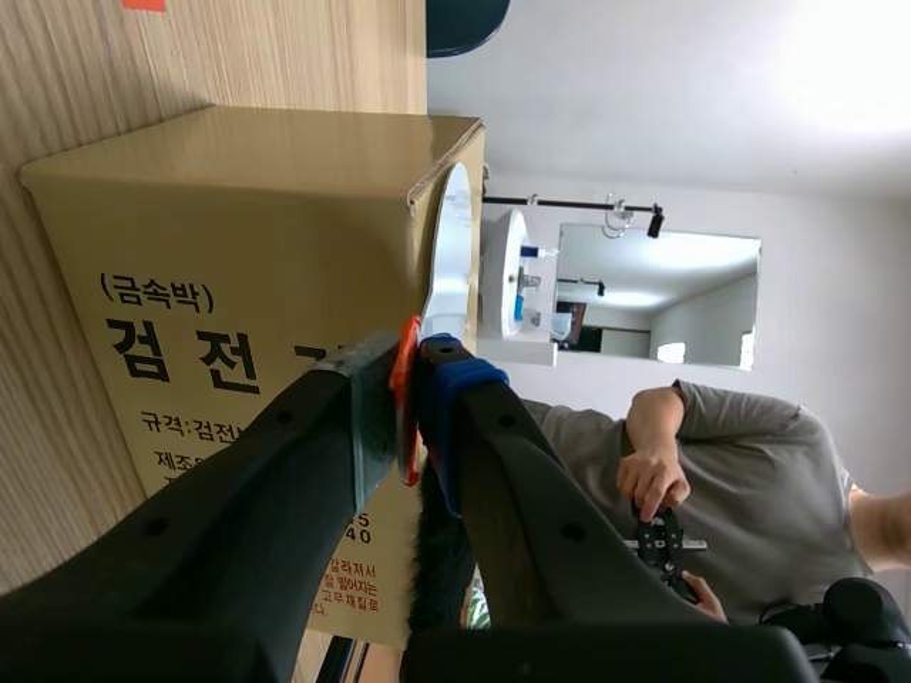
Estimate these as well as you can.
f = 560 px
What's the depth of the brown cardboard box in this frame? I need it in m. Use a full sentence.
The brown cardboard box lies at roughly 0.134 m from the camera.
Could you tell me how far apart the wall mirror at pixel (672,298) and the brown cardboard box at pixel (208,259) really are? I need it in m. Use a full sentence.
Measured point to point, the wall mirror at pixel (672,298) and the brown cardboard box at pixel (208,259) are 2.801 m apart.
